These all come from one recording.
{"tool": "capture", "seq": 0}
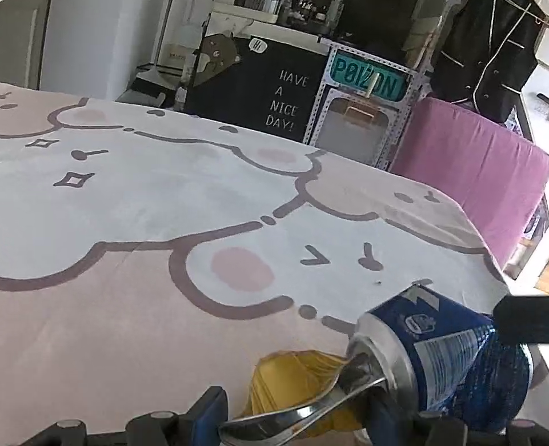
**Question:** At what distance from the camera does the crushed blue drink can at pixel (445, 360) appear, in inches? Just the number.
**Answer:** 5.8

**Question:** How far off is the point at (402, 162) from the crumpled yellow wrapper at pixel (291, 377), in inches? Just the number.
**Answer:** 71.5

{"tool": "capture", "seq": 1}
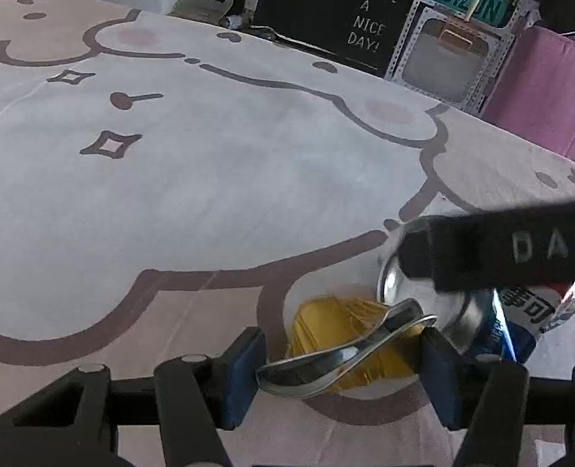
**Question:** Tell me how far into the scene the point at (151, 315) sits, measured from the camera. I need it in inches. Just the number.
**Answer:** 7.2

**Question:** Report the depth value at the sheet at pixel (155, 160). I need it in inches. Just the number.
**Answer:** 10.2

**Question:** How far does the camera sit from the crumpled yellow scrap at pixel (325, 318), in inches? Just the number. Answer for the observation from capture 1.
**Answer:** 5.8

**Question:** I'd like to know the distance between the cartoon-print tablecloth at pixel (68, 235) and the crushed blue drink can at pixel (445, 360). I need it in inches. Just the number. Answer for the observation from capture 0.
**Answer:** 9.7

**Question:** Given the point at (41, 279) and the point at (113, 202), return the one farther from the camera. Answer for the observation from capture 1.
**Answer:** point at (113, 202)

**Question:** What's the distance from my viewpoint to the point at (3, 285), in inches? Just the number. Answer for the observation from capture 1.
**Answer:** 6.7

